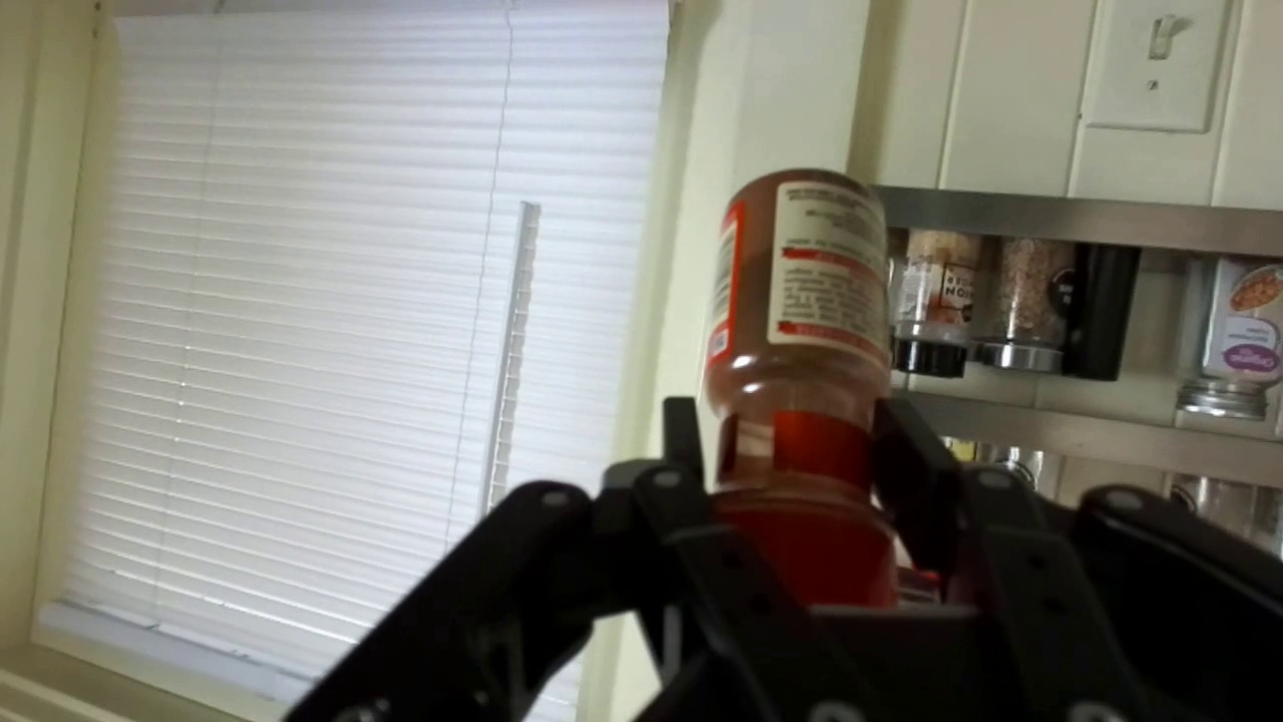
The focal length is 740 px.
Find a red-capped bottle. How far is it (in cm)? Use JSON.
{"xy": [802, 370], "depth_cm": 15.8}
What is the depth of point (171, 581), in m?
0.846
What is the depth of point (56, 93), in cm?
89.0
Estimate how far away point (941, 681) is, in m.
0.085
